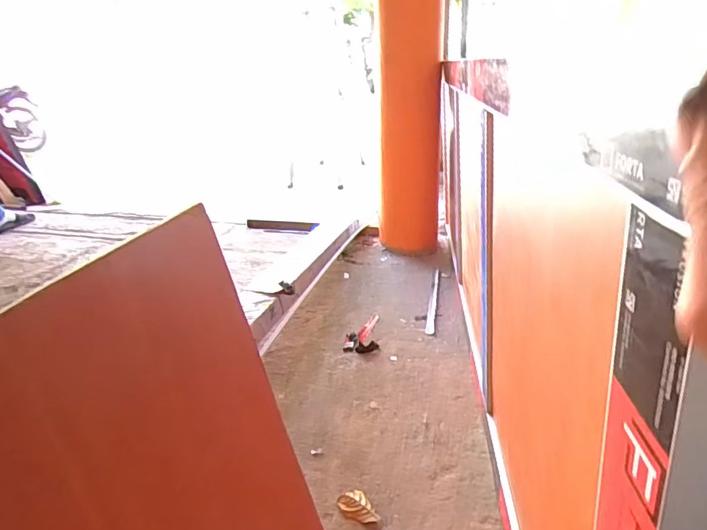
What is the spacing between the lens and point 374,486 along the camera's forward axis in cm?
95.3

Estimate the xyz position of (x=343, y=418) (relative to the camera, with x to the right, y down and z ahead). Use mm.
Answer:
(-23, 362, 1131)

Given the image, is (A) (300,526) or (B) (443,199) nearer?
(A) (300,526)

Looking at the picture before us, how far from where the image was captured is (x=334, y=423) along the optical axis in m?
1.12

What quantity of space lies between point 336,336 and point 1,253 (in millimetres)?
1377

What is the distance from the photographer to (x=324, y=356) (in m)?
1.36

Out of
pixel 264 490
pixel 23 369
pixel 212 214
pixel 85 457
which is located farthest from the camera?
pixel 212 214

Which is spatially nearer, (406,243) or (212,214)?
(406,243)

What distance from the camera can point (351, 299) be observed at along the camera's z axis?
165.8 cm

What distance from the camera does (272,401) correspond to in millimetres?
557

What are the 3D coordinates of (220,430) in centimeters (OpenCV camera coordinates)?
(-12.9, 16.2, 47.0)

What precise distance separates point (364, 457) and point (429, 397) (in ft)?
0.84

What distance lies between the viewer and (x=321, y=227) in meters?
2.16

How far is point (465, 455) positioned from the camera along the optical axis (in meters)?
1.02

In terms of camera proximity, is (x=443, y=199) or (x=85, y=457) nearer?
(x=85, y=457)

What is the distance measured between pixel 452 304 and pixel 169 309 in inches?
49.85

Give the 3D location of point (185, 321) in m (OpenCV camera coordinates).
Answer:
(-0.154, 0.052, 0.444)

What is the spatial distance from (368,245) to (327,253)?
0.39 m

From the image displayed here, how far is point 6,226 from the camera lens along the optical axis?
2291mm

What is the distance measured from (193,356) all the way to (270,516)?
19.9 cm

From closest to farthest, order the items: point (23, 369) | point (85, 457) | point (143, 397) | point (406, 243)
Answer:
point (23, 369)
point (85, 457)
point (143, 397)
point (406, 243)

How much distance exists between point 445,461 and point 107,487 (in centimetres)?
81.1

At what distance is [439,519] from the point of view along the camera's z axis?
887mm
